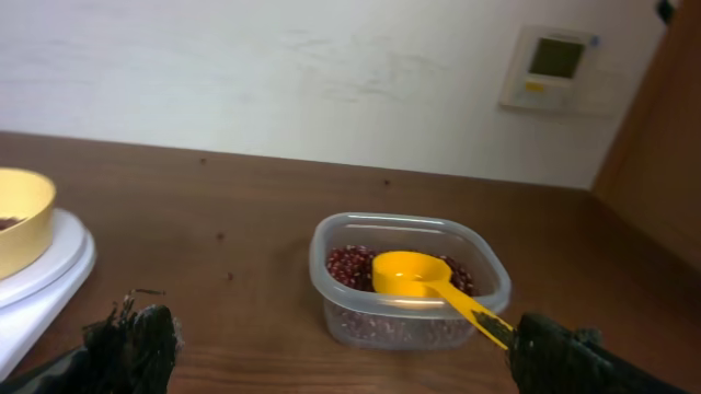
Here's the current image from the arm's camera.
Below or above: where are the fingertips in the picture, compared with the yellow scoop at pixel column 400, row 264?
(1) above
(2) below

(2) below

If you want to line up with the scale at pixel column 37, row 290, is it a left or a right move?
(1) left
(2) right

(1) left

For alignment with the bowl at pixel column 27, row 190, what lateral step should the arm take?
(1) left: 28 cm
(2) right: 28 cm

(1) left: 28 cm

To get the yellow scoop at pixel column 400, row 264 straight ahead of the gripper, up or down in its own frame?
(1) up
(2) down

(2) down

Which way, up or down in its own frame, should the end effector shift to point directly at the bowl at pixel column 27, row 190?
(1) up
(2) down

(2) down

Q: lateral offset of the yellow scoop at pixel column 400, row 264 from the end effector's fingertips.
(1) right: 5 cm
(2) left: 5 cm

(1) right: 5 cm

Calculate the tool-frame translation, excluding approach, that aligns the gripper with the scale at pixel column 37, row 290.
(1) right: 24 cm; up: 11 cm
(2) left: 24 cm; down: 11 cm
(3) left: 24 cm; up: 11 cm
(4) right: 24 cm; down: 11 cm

(2) left: 24 cm; down: 11 cm

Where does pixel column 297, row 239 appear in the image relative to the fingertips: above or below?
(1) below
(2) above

(2) above

